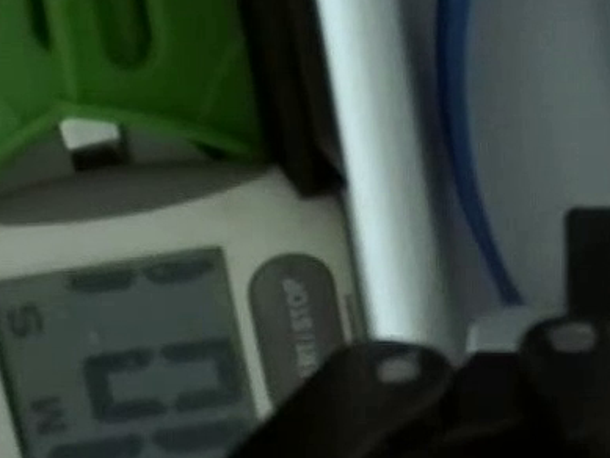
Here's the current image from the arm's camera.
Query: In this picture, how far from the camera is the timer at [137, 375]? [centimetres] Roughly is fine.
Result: approx. 18 cm
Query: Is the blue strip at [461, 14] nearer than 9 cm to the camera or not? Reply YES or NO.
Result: NO
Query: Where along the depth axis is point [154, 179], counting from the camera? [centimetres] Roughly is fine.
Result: approx. 17 cm
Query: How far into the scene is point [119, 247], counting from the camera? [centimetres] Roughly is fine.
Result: approx. 17 cm
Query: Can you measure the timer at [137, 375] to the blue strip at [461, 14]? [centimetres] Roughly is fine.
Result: approx. 7 cm
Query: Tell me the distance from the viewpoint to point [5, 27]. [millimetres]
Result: approx. 170 mm
